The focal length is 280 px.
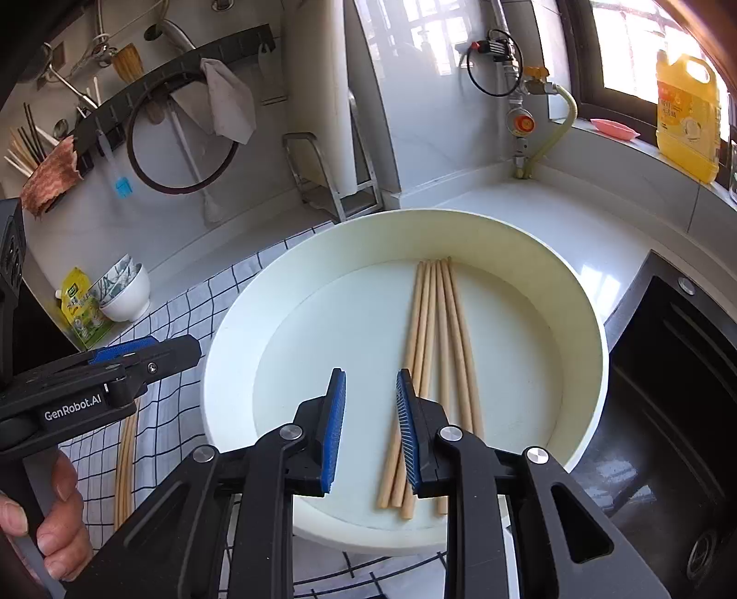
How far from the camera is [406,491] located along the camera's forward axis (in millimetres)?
145

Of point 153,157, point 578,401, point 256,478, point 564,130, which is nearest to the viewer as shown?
point 256,478

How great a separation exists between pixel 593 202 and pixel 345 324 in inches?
19.39

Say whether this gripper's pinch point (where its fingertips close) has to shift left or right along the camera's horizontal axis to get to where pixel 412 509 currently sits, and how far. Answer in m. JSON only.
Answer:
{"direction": "right", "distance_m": 0.023}

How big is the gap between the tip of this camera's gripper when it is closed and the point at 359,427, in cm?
7.6

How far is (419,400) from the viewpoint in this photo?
0.318ft

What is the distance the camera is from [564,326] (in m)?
0.181

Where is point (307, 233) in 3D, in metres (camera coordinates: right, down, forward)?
(-0.096, -0.124, 0.414)

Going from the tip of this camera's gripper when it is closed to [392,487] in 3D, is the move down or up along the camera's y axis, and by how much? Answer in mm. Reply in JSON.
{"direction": "down", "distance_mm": 70}

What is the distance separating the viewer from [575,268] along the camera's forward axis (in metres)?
0.276

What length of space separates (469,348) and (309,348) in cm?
13.9

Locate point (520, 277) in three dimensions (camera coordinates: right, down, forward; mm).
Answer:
(138, -34, 233)

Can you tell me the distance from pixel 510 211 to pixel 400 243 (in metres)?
0.230

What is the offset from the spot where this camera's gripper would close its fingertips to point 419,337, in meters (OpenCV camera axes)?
(0.038, -0.018, 0.094)

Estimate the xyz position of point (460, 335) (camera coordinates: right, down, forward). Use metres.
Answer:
(0.071, 0.017, 0.216)

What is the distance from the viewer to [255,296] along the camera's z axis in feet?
0.816

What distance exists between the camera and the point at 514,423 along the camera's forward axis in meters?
0.164

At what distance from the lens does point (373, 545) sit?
0.294 ft

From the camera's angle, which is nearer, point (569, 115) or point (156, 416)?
point (156, 416)

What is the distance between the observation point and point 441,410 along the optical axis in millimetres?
91

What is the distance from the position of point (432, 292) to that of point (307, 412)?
0.191 m

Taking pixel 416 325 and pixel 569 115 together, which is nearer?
pixel 416 325

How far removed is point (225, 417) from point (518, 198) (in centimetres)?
51.7

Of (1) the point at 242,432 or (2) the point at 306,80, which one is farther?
(2) the point at 306,80

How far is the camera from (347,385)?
8.54 inches

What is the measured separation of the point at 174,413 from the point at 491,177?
0.630 metres

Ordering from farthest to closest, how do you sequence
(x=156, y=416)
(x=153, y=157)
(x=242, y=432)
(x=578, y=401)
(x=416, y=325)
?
1. (x=153, y=157)
2. (x=156, y=416)
3. (x=416, y=325)
4. (x=242, y=432)
5. (x=578, y=401)
